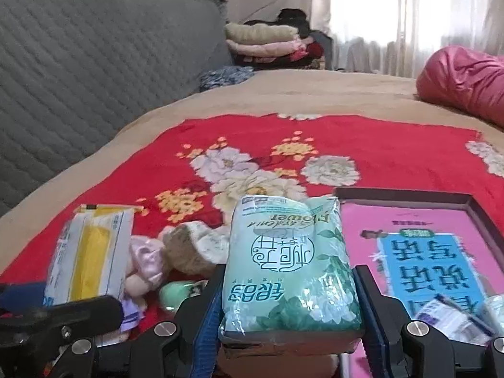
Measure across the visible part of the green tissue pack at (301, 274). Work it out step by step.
True size ≈ 4.7 cm
Edge pixels: (224, 276), (351, 273)
Size in pixels = sqrt((351 - 224)^2 + (276 - 273)^2) = 127 px
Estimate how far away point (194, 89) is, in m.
1.38
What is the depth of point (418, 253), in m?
0.34
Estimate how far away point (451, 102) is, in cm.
103.4
